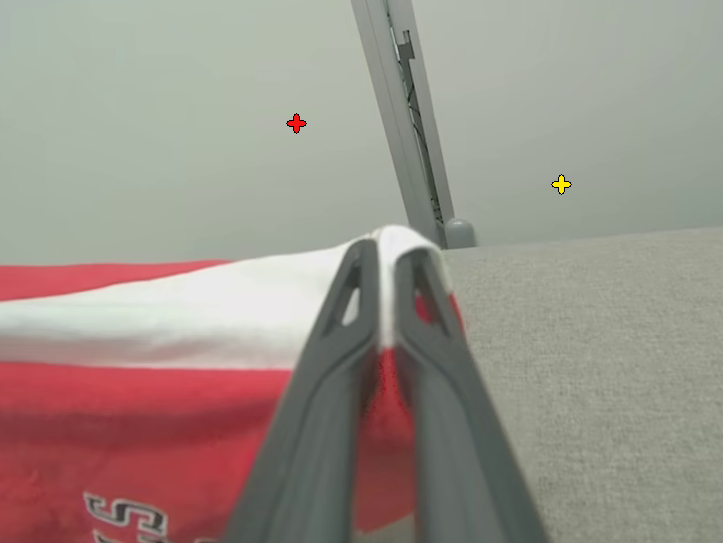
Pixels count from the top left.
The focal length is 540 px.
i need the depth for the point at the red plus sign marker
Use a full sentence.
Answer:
The z-distance from the camera to the point at the red plus sign marker is 70.5 centimetres.
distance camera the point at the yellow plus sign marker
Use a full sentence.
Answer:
Looking through the camera, the point at the yellow plus sign marker is about 65.4 centimetres away.
